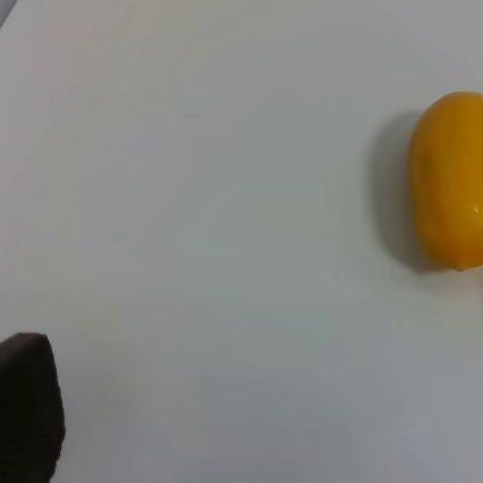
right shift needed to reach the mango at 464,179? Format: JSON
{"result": true}
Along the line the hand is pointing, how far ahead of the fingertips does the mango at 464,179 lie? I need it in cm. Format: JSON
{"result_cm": 14.4}
